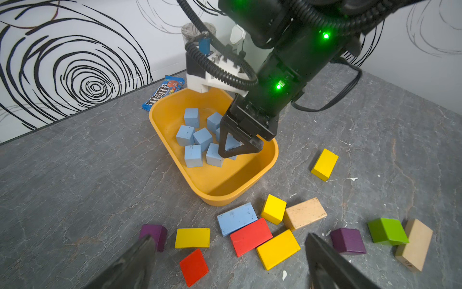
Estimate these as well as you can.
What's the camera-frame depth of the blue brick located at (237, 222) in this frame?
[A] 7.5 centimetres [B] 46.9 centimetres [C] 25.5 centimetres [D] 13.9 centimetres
[C] 25.5 centimetres
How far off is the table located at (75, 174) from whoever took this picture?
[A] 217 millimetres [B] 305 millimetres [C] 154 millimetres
[B] 305 millimetres
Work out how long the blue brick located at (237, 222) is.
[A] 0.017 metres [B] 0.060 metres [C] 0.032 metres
[B] 0.060 metres
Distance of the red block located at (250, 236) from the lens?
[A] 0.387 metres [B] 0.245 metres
[B] 0.245 metres
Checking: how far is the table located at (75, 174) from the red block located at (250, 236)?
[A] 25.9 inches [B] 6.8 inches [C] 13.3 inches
[C] 13.3 inches
